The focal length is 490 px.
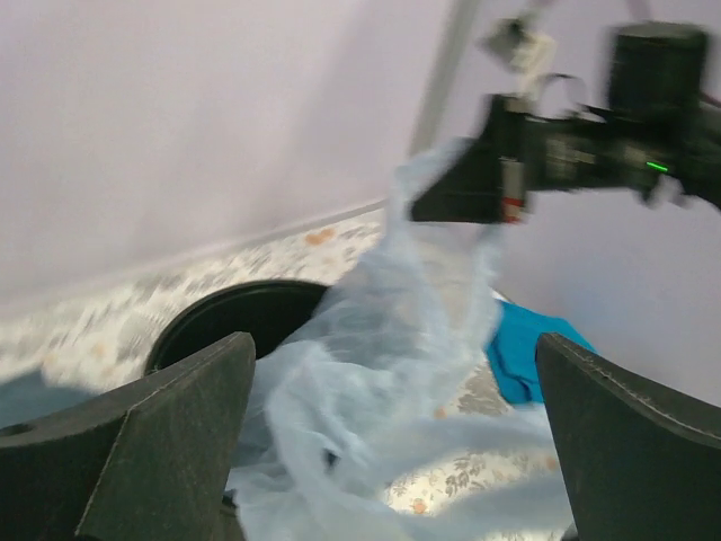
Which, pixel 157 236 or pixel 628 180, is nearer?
pixel 628 180

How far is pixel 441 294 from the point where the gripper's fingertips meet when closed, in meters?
0.247

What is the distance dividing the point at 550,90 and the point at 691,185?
58.6 cm

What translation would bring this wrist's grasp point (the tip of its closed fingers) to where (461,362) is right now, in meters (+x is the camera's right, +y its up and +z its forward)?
(0.066, -0.050, 0.217)

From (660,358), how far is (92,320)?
3.150 feet

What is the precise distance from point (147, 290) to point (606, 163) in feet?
2.320

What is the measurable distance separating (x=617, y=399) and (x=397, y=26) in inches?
35.76

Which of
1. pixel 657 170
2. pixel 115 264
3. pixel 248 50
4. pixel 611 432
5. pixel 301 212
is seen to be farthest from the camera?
pixel 301 212

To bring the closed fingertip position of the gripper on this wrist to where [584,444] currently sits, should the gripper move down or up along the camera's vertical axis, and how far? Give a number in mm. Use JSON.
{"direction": "down", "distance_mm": 20}

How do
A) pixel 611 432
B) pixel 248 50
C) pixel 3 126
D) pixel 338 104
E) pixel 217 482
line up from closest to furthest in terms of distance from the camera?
pixel 611 432
pixel 217 482
pixel 3 126
pixel 248 50
pixel 338 104

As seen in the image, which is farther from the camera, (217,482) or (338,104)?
(338,104)

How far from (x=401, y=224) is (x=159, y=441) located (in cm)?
33.4

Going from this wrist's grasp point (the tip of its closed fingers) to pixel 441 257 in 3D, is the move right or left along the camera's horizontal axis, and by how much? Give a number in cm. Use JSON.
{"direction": "right", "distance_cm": 5.7}

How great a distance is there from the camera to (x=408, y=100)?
1.017m

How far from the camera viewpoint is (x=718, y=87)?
2.143 ft

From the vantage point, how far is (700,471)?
64 millimetres

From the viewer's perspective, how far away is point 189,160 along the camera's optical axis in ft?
2.546

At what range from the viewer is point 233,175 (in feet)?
2.783

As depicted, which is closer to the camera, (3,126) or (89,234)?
(3,126)

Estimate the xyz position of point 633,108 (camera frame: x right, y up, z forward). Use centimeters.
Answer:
(19.9, 11.8, 33.5)

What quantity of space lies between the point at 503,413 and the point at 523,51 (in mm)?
575

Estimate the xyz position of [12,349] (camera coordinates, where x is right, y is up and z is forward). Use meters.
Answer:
(-0.462, -0.106, 0.684)

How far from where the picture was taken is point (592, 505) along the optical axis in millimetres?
103

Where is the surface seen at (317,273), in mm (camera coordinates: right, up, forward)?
(-79, -6, 922)

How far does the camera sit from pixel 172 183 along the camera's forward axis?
30.77 inches

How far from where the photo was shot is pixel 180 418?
102 mm

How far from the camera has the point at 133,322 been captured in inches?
29.76
